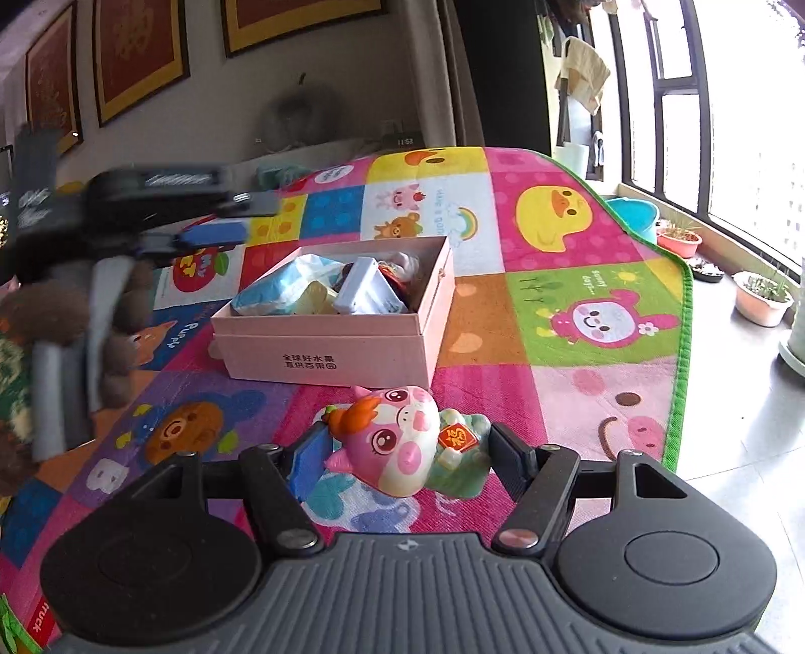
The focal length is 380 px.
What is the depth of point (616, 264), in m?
0.42
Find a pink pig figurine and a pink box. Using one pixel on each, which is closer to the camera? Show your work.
Pink pig figurine: at (387, 434), depth ≈ 11.5 cm
Pink box: at (336, 350), depth ≈ 28.8 cm
Depths: 11.5 < 28.8
Closer to the camera: pink pig figurine
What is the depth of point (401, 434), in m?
0.12
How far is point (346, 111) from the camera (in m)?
1.19
